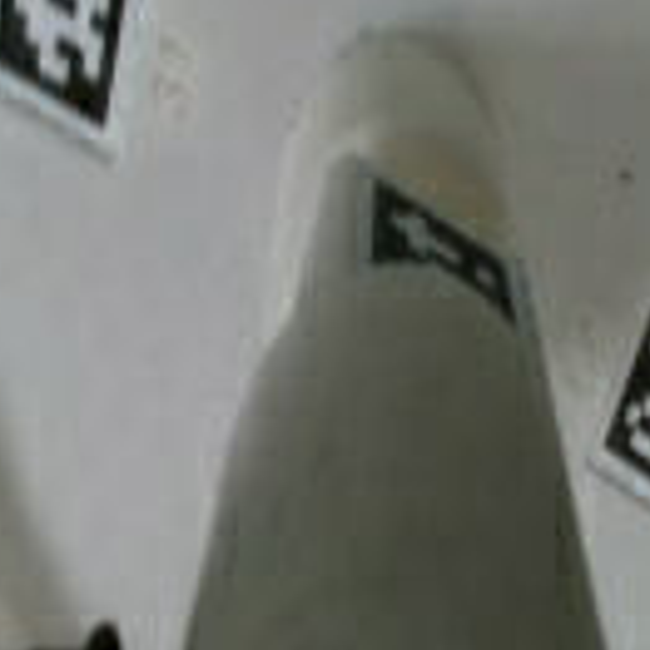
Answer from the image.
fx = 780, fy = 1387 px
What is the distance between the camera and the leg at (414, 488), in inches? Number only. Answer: 2.5
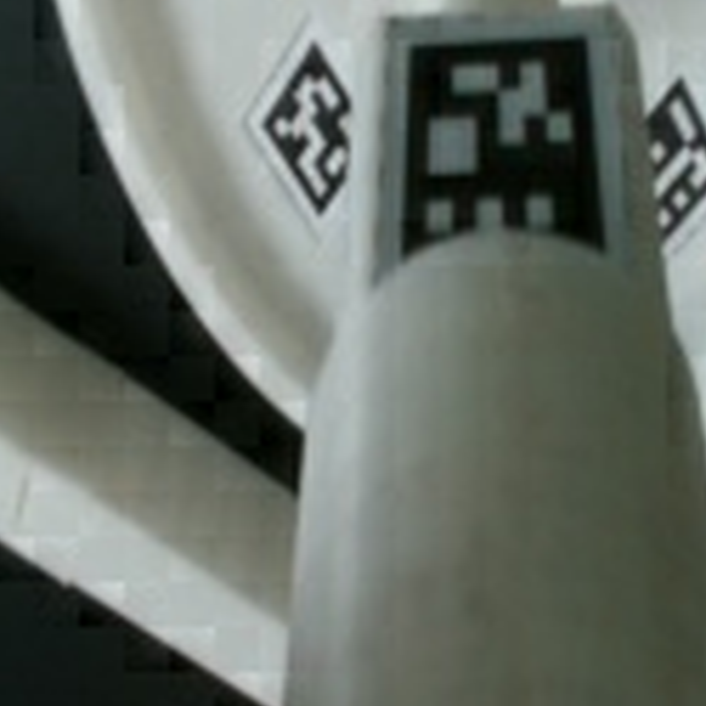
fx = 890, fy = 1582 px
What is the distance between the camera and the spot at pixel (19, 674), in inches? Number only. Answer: 12.8
